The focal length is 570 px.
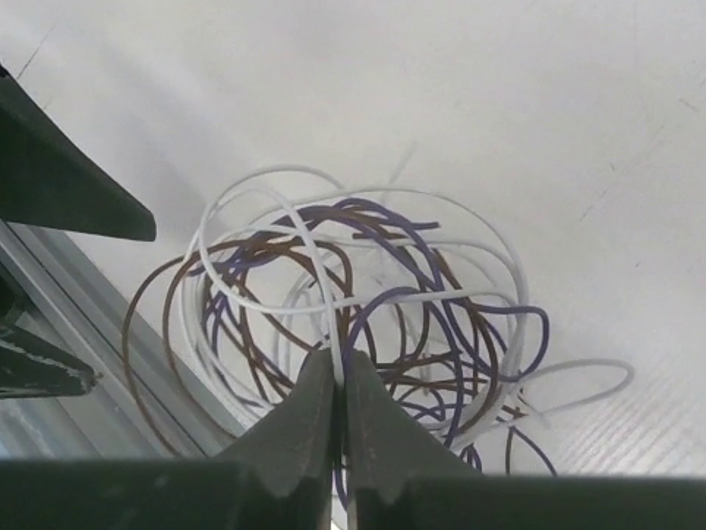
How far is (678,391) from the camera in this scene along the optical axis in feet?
0.872

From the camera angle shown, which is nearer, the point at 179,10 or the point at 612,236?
the point at 612,236

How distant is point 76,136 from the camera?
40.6 centimetres

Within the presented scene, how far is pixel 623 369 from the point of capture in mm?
274

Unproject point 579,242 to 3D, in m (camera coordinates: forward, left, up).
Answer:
(0.294, -0.114, 0.011)

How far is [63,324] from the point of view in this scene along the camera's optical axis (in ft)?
1.229

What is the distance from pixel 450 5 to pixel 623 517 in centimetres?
35.4

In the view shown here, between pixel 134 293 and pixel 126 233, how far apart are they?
127mm

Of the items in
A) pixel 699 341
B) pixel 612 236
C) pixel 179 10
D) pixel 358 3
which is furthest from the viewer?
pixel 179 10

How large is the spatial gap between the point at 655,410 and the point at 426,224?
0.144 meters

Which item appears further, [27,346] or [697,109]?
[697,109]

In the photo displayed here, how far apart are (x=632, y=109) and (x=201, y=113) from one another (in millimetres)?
253

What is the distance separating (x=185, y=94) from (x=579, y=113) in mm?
244

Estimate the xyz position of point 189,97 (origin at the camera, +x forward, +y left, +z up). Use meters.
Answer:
(0.384, 0.107, 0.110)

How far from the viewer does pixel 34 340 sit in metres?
0.171

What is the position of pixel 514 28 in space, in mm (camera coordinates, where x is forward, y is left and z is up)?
(329, -90, 131)

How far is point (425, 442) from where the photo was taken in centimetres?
9.0

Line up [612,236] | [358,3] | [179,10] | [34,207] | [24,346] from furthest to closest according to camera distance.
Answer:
[179,10], [358,3], [612,236], [34,207], [24,346]

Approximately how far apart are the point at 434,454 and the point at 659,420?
227mm

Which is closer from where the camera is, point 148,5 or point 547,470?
point 547,470

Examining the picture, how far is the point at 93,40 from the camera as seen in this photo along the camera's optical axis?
1.381 ft

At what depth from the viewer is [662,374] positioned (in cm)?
26.9

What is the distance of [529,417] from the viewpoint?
0.923ft
